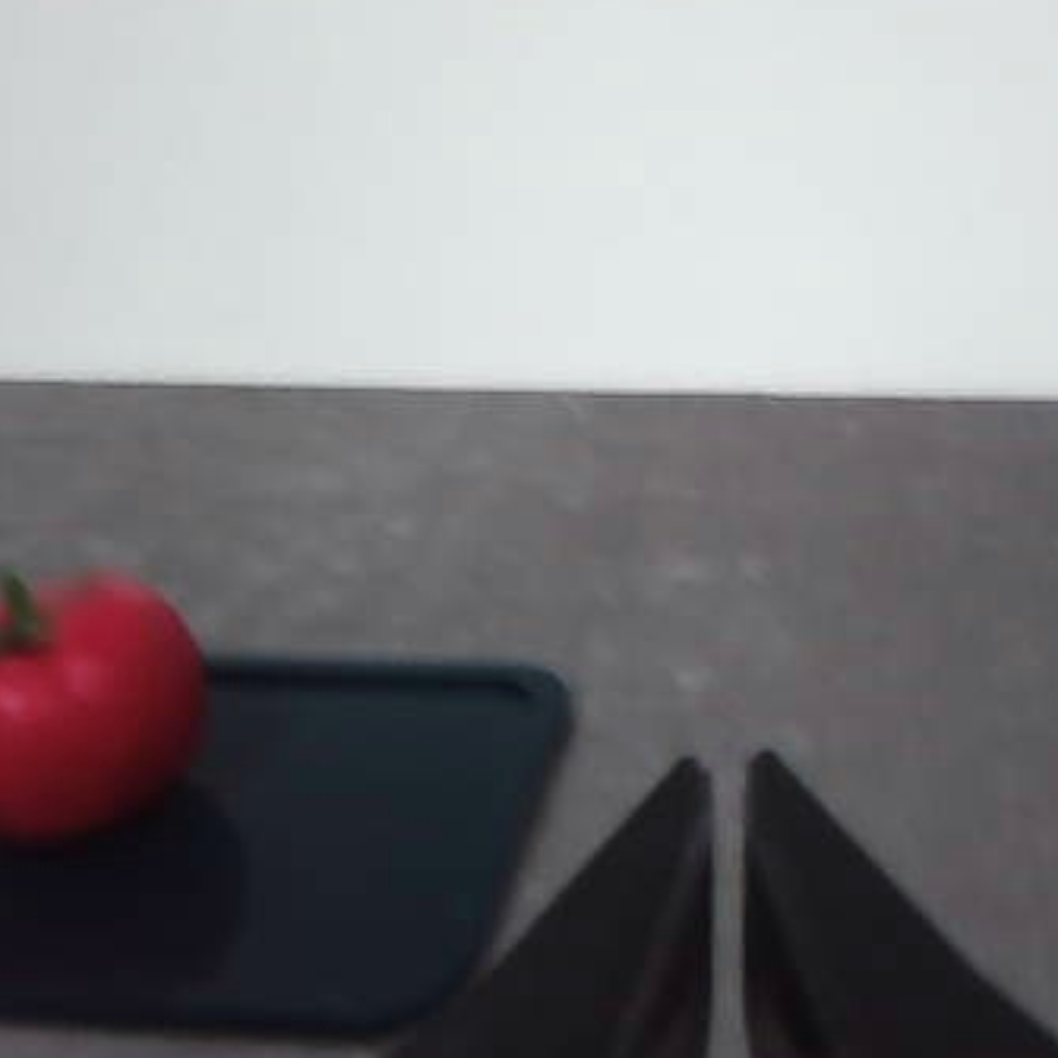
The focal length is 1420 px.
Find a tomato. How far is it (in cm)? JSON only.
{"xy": [45, 705], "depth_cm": 38.8}
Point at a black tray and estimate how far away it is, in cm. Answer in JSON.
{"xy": [317, 860], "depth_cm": 41.0}
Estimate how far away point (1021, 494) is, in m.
0.63
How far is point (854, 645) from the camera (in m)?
0.52
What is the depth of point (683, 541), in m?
0.59
